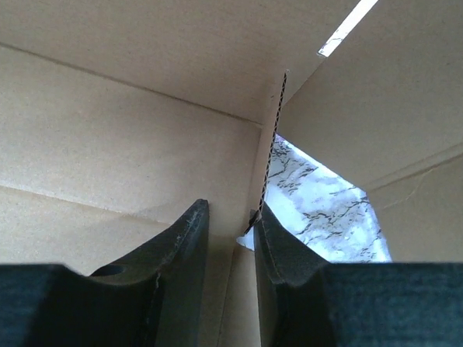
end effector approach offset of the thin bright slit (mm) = 17
